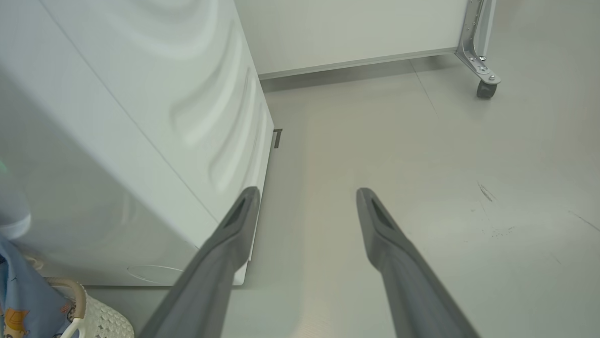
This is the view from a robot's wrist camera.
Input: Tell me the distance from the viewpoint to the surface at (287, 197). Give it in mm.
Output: Approximately 542 mm.
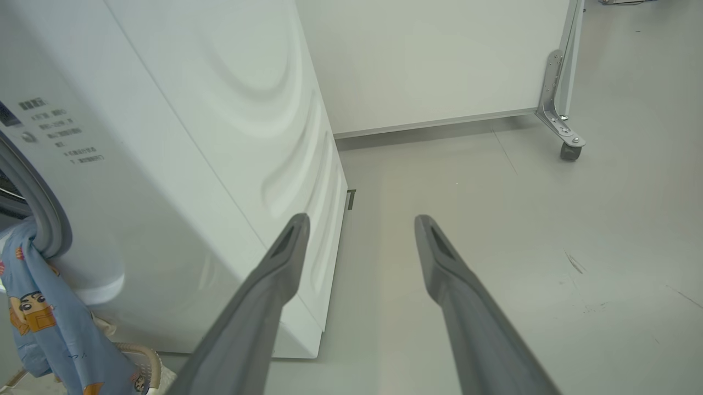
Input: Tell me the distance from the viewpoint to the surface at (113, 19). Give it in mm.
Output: Approximately 162 mm.
